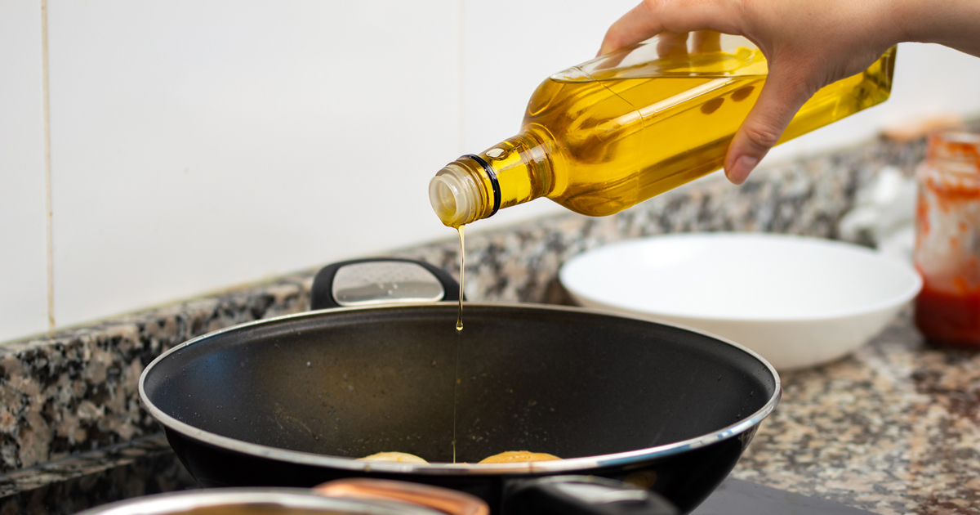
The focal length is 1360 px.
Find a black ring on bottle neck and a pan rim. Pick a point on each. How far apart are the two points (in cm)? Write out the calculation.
Black ring on bottle neck: at (491, 181), depth ≈ 63.7 cm
Pan rim: at (461, 467), depth ≈ 51.8 cm
Difference across the image ≈ 11.6 cm
Depth difference = 63.7 - 51.8 = 11.9 cm
Total distance = sqrt(difference across the image^2 + depth difference^2) = sqrt(11.6^2 + 11.9^2) = 16.6 cm
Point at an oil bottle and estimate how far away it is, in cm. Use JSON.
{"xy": [633, 126], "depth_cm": 68.3}
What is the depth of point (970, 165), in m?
0.968
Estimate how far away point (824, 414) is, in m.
0.859
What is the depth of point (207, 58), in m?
0.745
